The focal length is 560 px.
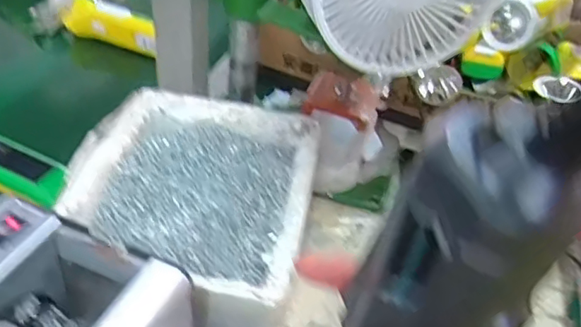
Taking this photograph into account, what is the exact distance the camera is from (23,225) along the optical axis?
305mm

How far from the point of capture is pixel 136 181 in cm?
43.0

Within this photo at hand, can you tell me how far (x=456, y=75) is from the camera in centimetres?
55.8

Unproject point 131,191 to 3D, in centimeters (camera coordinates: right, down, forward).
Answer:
(-12.0, 2.1, 42.4)

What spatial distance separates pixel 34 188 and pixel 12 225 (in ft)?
0.636

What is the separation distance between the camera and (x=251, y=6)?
498 millimetres

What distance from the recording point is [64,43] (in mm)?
777

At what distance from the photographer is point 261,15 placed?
49.7cm

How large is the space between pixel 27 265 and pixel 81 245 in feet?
0.114

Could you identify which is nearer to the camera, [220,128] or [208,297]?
[208,297]

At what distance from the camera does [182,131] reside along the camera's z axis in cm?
48.7

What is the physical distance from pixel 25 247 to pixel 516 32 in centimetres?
49.9

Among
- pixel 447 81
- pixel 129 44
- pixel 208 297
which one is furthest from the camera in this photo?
pixel 129 44

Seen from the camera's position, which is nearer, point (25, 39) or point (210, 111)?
point (210, 111)

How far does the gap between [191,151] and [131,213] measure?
0.082 metres

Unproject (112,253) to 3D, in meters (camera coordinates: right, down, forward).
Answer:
(-0.097, 0.049, 0.305)

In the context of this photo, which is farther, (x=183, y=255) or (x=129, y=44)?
(x=129, y=44)

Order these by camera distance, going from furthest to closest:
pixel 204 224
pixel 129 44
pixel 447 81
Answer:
pixel 129 44 → pixel 447 81 → pixel 204 224

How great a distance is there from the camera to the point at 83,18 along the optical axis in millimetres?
703

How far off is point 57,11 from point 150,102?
34.9cm

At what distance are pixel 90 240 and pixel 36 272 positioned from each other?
0.041 meters

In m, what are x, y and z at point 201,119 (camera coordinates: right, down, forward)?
(-0.079, -0.039, 0.494)

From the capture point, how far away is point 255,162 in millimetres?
467
